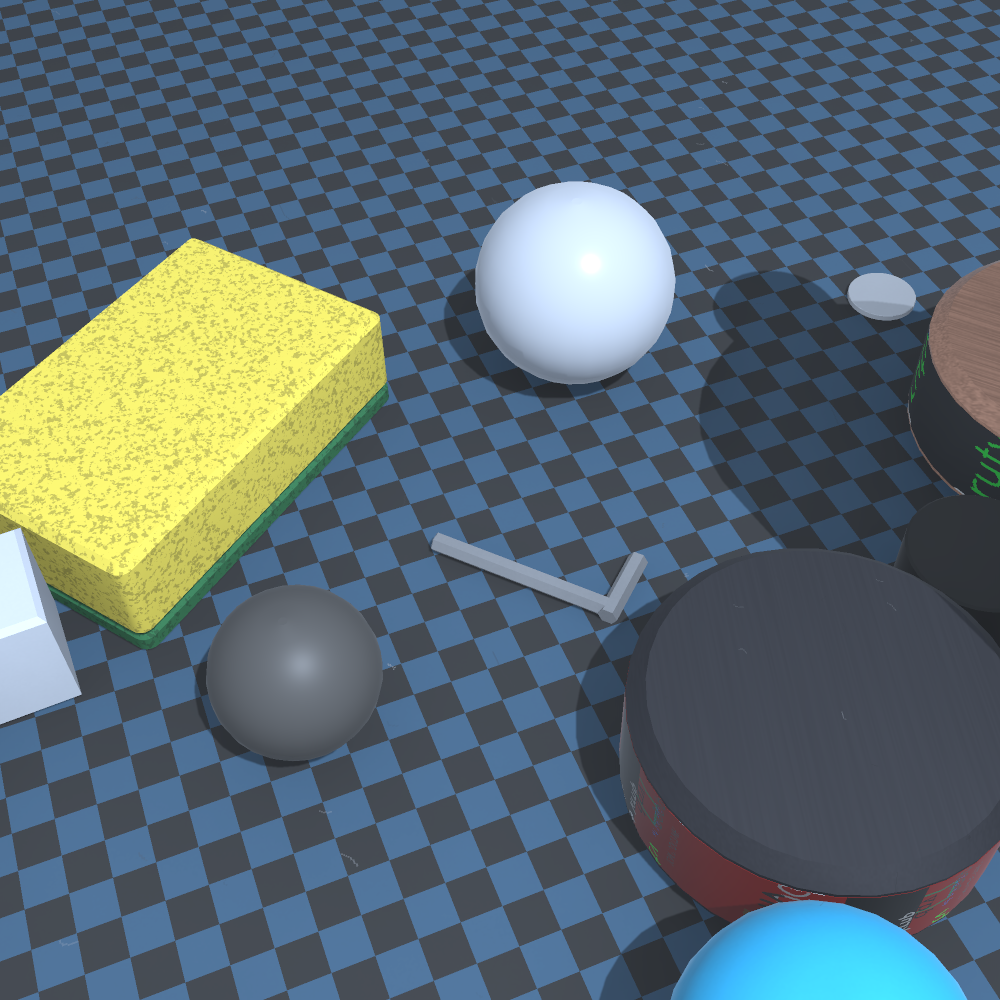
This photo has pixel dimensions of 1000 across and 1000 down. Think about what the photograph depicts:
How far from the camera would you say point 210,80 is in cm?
49.8

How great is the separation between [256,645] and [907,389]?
20.9cm

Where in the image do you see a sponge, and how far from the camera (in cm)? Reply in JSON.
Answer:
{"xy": [180, 432], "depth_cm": 33.1}

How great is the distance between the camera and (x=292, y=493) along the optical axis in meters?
0.356

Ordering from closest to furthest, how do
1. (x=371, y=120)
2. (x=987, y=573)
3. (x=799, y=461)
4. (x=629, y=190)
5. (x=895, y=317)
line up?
(x=987, y=573)
(x=799, y=461)
(x=895, y=317)
(x=629, y=190)
(x=371, y=120)

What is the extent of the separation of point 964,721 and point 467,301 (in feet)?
0.680

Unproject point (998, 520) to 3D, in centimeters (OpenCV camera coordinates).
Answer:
(12.2, 0.5, 32.2)

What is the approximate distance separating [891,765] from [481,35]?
355 millimetres

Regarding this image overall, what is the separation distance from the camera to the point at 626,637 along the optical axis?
0.328 meters

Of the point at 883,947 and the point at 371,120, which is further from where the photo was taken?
the point at 371,120

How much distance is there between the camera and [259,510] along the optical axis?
34.4cm

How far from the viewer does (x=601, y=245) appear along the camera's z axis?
0.346 m

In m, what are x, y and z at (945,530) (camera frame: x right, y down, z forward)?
(0.109, 0.007, 0.320)

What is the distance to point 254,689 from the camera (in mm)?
280

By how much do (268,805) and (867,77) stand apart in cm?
35.3

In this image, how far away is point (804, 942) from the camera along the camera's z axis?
0.222m

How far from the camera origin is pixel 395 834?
29.4cm

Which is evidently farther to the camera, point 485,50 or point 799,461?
point 485,50
